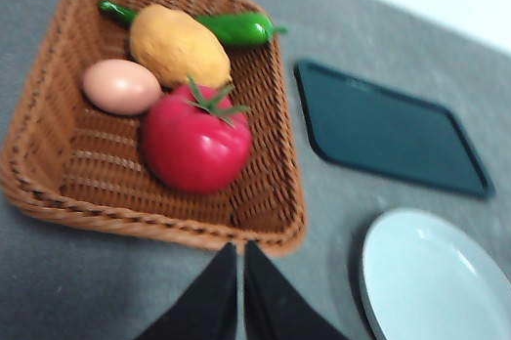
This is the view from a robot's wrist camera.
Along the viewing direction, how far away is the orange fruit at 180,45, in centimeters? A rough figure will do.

around 37 centimeters

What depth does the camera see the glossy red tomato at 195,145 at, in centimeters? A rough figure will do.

around 29 centimeters

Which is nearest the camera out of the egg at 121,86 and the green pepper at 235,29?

the egg

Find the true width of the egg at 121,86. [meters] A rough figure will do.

around 0.04 meters

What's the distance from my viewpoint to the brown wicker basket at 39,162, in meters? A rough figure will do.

around 0.28 meters

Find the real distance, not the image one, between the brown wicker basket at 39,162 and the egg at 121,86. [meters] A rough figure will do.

around 0.09 meters

